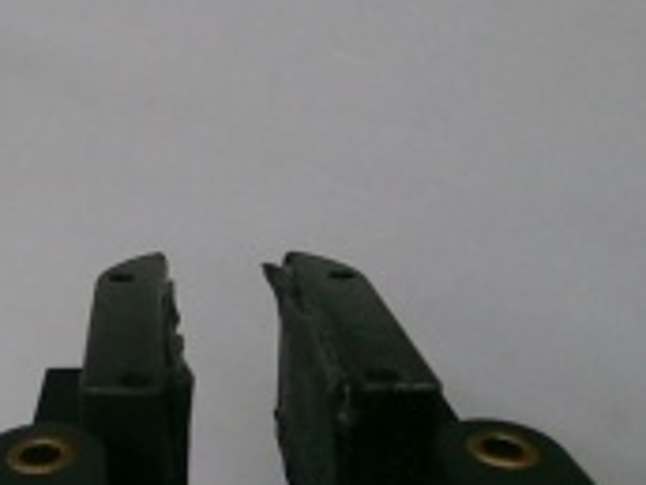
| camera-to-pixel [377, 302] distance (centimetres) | 9 |
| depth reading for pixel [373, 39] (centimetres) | 23 |
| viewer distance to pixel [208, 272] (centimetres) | 18 |
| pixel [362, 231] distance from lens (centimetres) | 19 |
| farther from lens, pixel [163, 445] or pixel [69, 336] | pixel [69, 336] |
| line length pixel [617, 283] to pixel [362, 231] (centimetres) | 5 |
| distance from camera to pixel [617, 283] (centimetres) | 18 |
